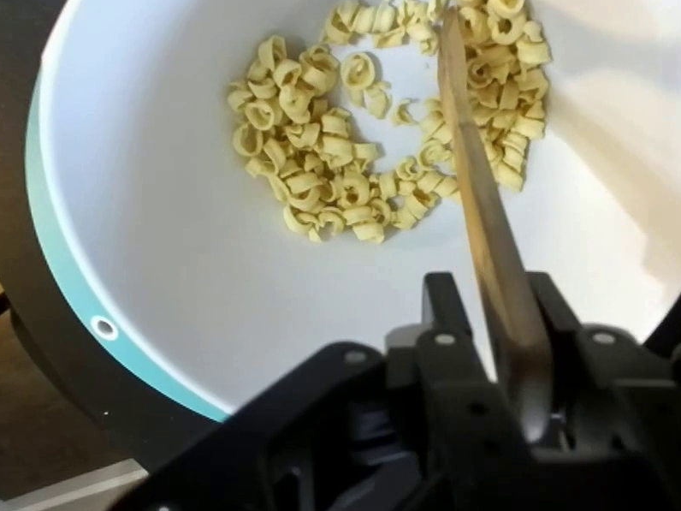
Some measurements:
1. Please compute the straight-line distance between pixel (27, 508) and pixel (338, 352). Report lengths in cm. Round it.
The distance is about 207 cm.
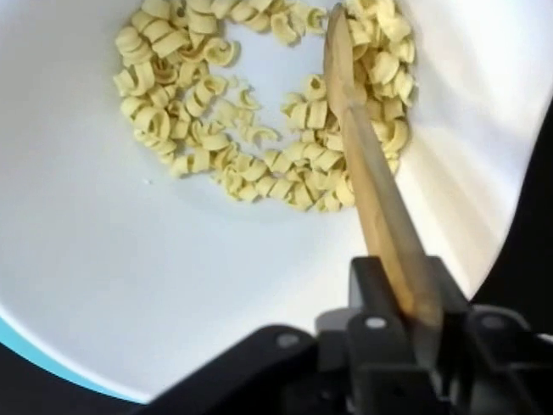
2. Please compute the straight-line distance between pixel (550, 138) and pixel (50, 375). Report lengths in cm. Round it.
The distance is about 48 cm.
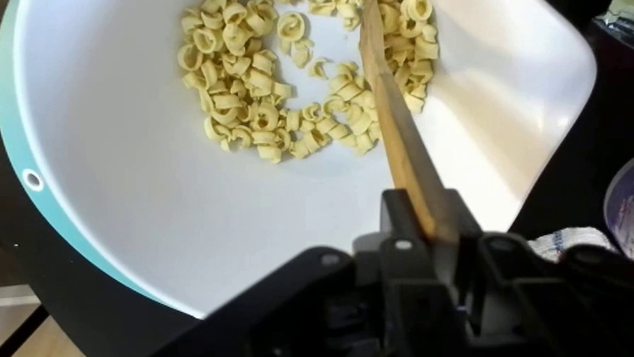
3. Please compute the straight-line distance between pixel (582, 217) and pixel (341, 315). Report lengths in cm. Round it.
The distance is about 40 cm.
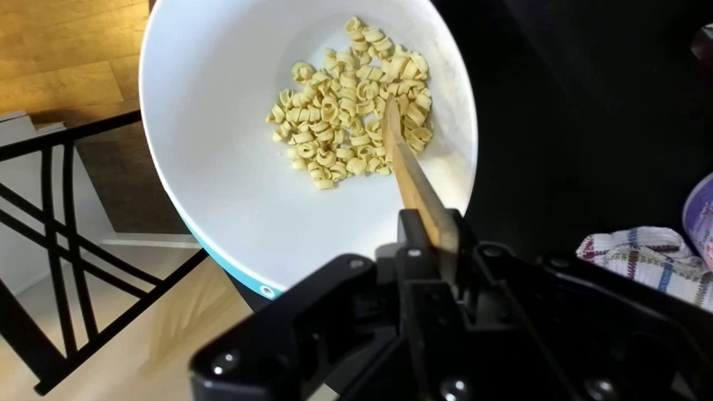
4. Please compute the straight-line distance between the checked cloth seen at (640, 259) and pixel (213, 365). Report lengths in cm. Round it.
The distance is about 46 cm.
